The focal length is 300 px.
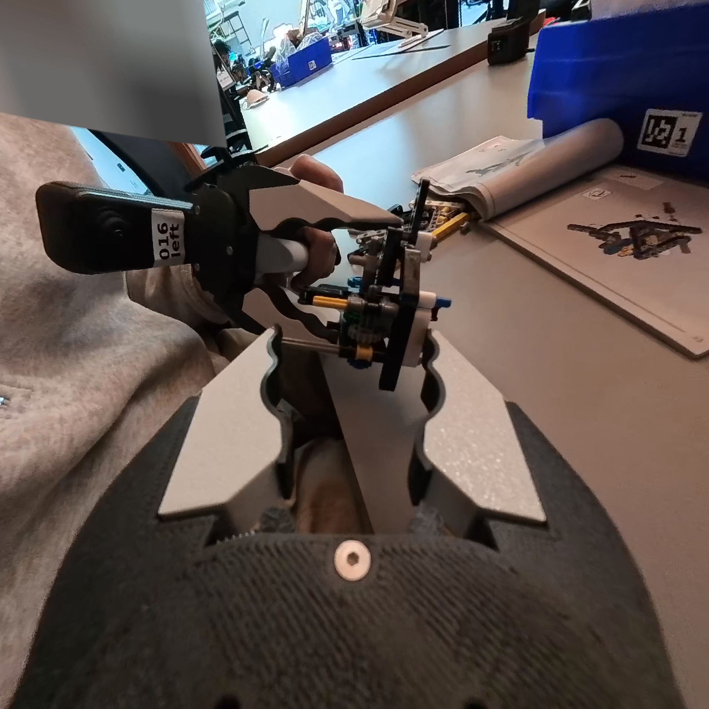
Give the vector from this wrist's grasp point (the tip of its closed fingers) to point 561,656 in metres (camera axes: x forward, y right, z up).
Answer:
(-0.112, 0.028, -0.055)

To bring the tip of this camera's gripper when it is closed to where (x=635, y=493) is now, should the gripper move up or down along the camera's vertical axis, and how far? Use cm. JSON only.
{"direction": "down", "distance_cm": 7.5}

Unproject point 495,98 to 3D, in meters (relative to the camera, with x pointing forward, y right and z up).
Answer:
(0.506, 0.239, 0.437)

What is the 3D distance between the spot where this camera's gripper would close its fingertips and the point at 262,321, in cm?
8.8

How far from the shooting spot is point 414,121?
1.877 ft

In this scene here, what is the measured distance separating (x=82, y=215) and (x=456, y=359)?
0.19m

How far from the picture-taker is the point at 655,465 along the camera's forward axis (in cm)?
13.4

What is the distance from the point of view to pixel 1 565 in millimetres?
117

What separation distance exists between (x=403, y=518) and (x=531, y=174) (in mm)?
299

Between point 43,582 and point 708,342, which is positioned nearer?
point 43,582

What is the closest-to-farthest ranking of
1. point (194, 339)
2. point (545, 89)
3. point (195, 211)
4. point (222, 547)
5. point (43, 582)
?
point (222, 547) < point (43, 582) < point (195, 211) < point (194, 339) < point (545, 89)

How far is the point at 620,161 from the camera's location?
279mm

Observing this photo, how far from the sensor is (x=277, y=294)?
0.685ft

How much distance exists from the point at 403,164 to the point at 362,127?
0.31 metres

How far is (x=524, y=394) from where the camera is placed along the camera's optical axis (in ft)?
0.57

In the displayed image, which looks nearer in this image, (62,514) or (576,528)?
(576,528)

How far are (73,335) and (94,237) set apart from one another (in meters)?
0.07

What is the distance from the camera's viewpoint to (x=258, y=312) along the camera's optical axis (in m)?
0.21

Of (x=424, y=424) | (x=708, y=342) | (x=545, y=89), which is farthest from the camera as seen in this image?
(x=545, y=89)

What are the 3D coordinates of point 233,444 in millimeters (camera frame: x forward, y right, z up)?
(74, -30, -22)

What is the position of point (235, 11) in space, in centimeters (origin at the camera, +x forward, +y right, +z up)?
(394.5, -157.9, 454.7)

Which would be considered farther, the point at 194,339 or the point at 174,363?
the point at 194,339

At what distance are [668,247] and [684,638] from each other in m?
0.22

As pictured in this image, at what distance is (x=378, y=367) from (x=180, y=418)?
0.515ft

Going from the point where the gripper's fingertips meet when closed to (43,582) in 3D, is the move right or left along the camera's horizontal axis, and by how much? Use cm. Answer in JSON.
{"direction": "left", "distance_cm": 13.0}

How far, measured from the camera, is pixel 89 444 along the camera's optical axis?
143 millimetres

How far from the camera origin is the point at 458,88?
60.6 centimetres
